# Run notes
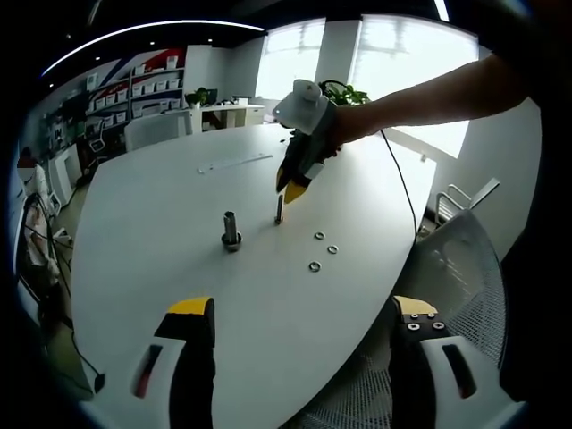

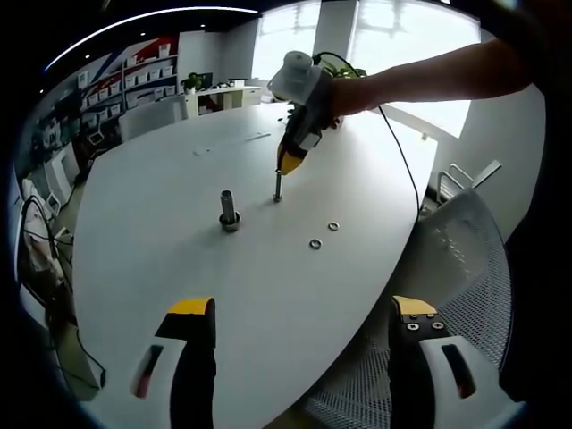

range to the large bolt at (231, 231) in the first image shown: 28.4 centimeters
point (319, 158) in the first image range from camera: 27.4 centimeters
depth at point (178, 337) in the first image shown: 6.1 centimeters
